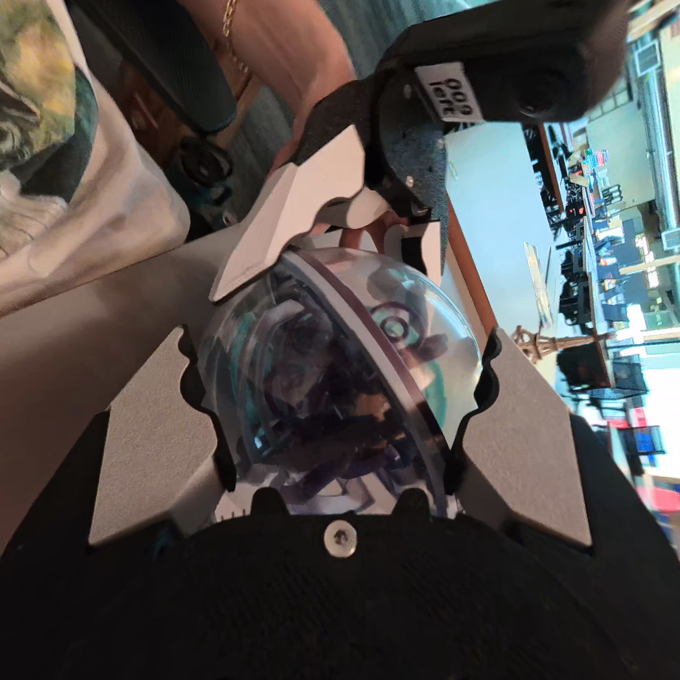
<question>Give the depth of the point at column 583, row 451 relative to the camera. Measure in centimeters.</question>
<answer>6.9</answer>
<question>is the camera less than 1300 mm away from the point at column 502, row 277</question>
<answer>yes</answer>
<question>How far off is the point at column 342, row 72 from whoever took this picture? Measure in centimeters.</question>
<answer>17.9</answer>
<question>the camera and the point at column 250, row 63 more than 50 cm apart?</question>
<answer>no</answer>
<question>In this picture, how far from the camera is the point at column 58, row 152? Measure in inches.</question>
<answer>7.0</answer>
